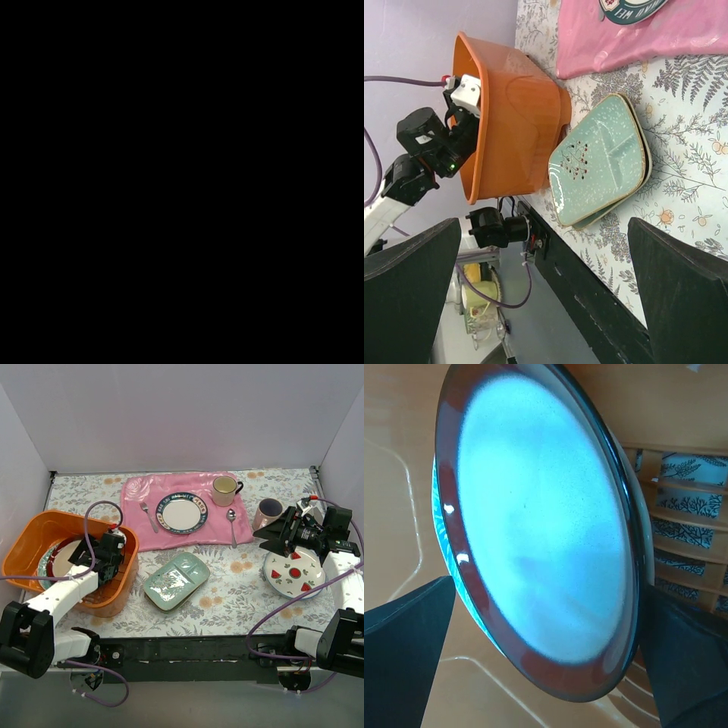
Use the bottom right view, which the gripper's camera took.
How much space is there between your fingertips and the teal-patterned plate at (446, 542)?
I'd put it at 0.123 meters.
